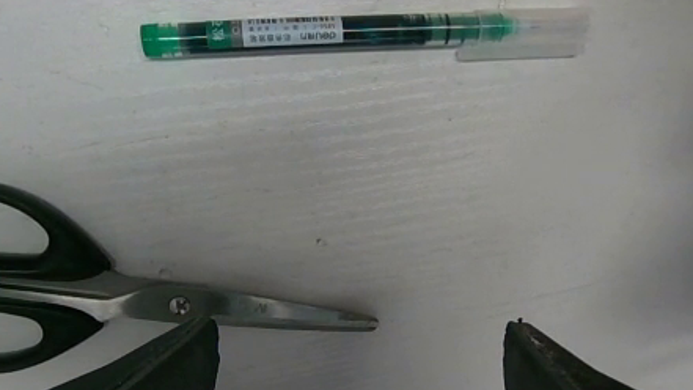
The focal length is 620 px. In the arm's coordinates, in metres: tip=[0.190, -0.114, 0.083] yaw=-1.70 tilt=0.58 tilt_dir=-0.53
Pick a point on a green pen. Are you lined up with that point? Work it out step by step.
Green pen: at (344, 33)
Going straight down, the gripper lands at: (314, 241)
Offset right in the image ≈ 0.010 m
Offset up in the image ≈ 0.069 m
Image right, in the arm's axes = (cos(yaw), sin(yaw)) = (cos(-1.70), sin(-1.70)) = (-0.129, -0.992)
Image up, in the arm's axes = (-sin(yaw), cos(yaw)) = (0.992, -0.129)
Move = offset right × image right + offset up × image up = 0.010 × (-0.129, -0.992) + 0.069 × (0.992, -0.129) = (0.067, -0.019) m
Target = tip + move = (0.190, -0.114) + (0.067, -0.019) = (0.257, -0.133) m
Distance to move = √(0.067² + (-0.019)²) = 0.070 m
Lined up (within 0.02 m)? 0.070 ≥ 0.02, so no
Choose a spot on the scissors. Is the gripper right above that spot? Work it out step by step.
Scissors: at (46, 294)
Going straight down, the gripper lands at: (314, 241)
Offset right in the image ≈ -0.089 m
Offset up in the image ≈ -0.009 m
Image right, in the arm's axes = (cos(yaw), sin(yaw)) = (cos(-1.70), sin(-1.70)) = (-0.129, -0.992)
Image up, in the arm's axes = (-sin(yaw), cos(yaw)) = (0.992, -0.129)
Move = offset right × image right + offset up × image up = -0.089 × (-0.129, -0.992) + (-0.009) × (0.992, -0.129) = (0.003, 0.089) m
Target = tip + move = (0.190, -0.114) + (0.003, 0.089) = (0.193, -0.025) m
Distance to move = √(0.003² + 0.089²) = 0.089 m
Lined up (within 0.02 m)? 0.089 ≥ 0.02, so no
